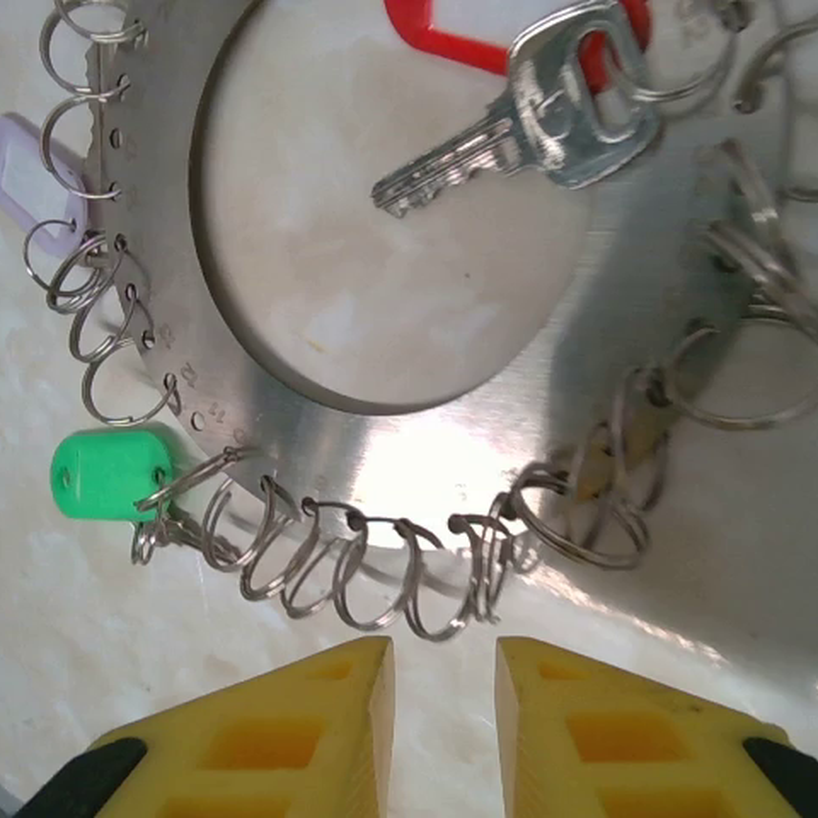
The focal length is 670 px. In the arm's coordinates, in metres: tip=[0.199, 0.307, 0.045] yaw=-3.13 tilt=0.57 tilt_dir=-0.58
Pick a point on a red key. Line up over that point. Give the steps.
Red key: pixel (472, 55)
Where the gripper would land: (534, 581)
Error right in the image ≈ -0.012 m
Error up in the image ≈ 0.093 m
Image right, in the arm's axes = (cos(yaw), sin(yaw)) = (cos(-3.13), sin(-3.13)) = (-1.000, -0.012)
Image up, in the arm's axes = (-sin(yaw), cos(yaw)) = (0.012, -1.000)
Move = error right · image right + error up · image up = -0.012 · (-1.000, -0.012) + 0.093 · (0.012, -1.000) = (0.013, -0.093) m
New position = tip + move = (0.199, 0.307) + (0.013, -0.093) = (0.212, 0.214) m
Distance to move = √(0.013² + (-0.093)²) = 0.094 m
Lined up before the move (within 0.02 m)? 0.094 ≥ 0.02, so no
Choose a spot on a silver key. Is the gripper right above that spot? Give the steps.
Silver key: pixel (546, 126)
Where the gripper would land: (534, 581)
Error right in the image ≈ 0.001 m
Error up in the image ≈ 0.080 m
Image right, in the arm's axes = (cos(yaw), sin(yaw)) = (cos(-3.13), sin(-3.13)) = (-1.000, -0.012)
Image up, in the arm's axes = (-sin(yaw), cos(yaw)) = (0.012, -1.000)
Move = error right · image right + error up · image up = 0.001 · (-1.000, -0.012) + 0.080 · (0.012, -1.000) = (0.000, -0.080) m
New position = tip + move = (0.199, 0.307) + (0.000, -0.080) = (0.199, 0.227) m
Distance to move = √(0.000² + (-0.080)²) = 0.080 m
Lined up (within 0.02 m)? 0.080 ≥ 0.02, so no
